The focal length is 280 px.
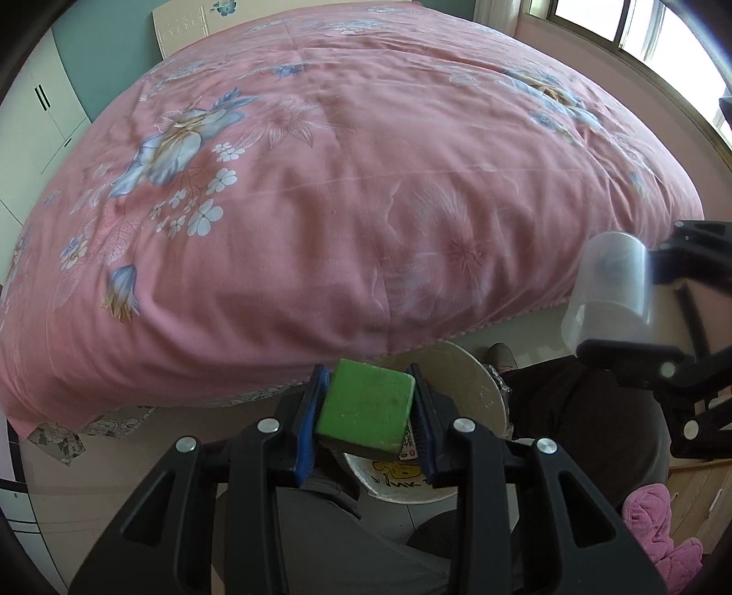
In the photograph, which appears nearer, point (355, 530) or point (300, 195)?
point (300, 195)

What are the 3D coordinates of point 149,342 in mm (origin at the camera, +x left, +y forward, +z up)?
(174, 171, -31)

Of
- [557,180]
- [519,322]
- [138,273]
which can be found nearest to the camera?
[138,273]

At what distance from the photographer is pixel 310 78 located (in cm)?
31.3

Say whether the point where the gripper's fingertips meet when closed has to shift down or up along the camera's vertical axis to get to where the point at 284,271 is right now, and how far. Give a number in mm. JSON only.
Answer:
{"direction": "up", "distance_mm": 57}

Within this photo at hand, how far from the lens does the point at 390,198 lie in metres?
0.194

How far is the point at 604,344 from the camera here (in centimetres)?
8.6

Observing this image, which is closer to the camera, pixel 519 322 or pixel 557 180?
pixel 557 180

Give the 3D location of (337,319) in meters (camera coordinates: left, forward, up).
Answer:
(0.023, 0.207, -0.012)

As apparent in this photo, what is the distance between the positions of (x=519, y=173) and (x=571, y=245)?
91 millimetres

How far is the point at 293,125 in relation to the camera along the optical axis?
9.24 inches

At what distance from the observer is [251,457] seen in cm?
6.3

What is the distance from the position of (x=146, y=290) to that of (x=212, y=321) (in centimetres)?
6.6

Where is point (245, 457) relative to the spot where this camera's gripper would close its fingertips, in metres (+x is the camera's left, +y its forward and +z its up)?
(0.033, -0.068, -0.007)

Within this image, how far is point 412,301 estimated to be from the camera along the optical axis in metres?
0.218

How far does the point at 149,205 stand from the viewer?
20.8 cm

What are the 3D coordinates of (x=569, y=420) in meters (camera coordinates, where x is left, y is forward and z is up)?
(-0.274, 0.285, -0.160)

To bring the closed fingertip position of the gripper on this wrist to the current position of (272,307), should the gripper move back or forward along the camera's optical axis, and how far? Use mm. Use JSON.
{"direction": "forward", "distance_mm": 58}

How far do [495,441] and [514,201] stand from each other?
203 millimetres

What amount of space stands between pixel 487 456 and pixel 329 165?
0.698 ft

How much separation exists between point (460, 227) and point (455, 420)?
0.161 metres

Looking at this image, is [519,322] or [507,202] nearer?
[507,202]

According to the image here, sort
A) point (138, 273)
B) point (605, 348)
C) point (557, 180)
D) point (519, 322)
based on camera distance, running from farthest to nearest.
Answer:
point (519, 322)
point (557, 180)
point (138, 273)
point (605, 348)

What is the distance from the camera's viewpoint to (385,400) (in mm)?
91

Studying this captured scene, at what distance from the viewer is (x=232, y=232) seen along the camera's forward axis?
18.2 centimetres

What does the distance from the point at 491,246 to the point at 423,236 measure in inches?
2.40

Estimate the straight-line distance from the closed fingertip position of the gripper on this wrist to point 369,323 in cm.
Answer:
9.0
